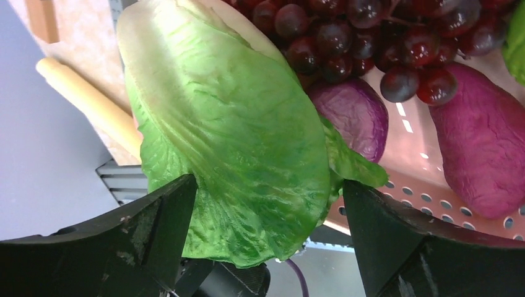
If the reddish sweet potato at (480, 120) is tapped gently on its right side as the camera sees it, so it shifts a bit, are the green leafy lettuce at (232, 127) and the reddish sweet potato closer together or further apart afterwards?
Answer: closer together
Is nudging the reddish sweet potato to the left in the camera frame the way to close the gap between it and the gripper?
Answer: yes
